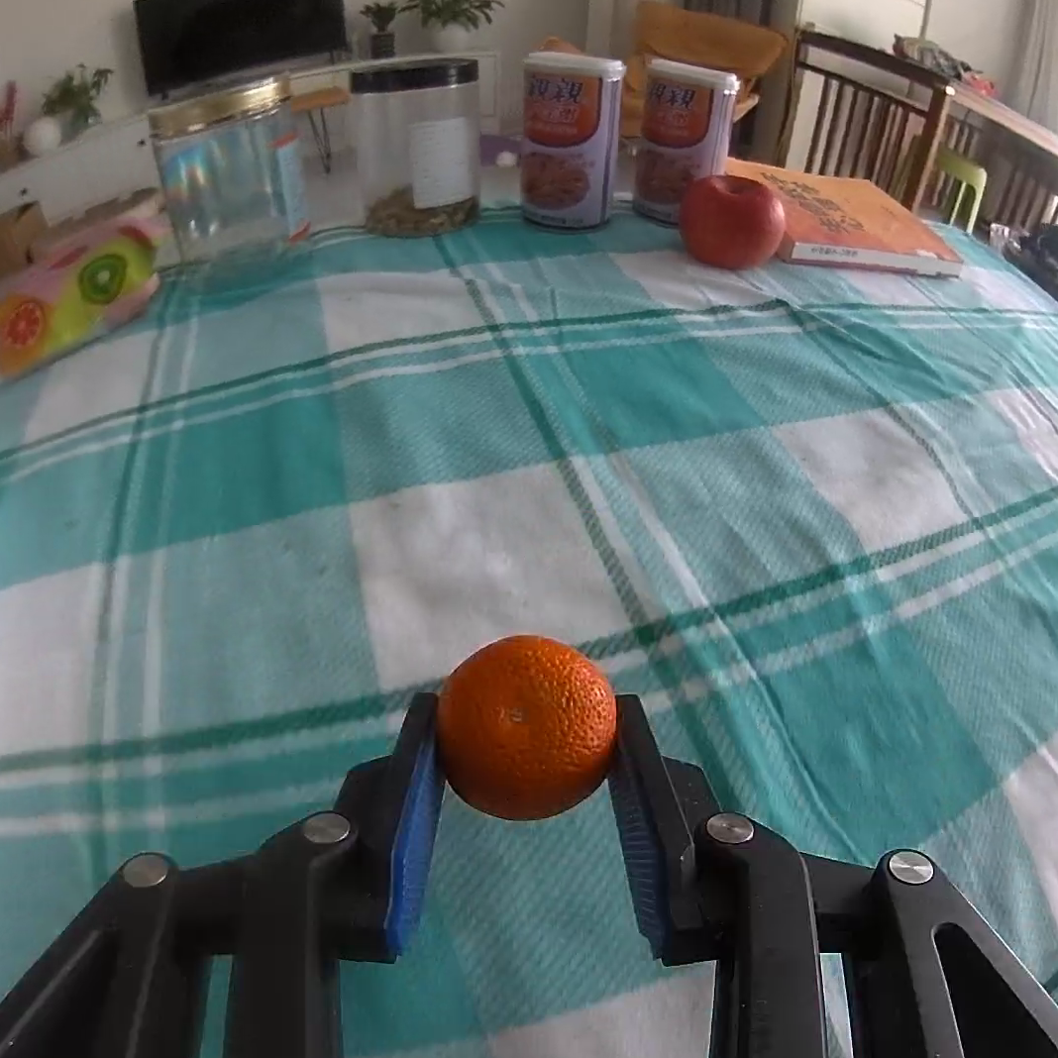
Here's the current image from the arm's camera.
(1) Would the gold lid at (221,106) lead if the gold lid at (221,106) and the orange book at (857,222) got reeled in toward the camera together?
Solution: yes
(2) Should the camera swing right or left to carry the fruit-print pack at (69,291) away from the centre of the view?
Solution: right
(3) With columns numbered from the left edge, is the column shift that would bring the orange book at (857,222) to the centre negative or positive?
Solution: negative
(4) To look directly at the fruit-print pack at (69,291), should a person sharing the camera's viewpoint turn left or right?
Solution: left
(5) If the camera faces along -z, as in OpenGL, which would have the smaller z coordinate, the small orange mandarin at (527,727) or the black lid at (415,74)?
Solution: the black lid
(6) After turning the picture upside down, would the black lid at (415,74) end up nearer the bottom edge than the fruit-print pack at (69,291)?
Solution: yes
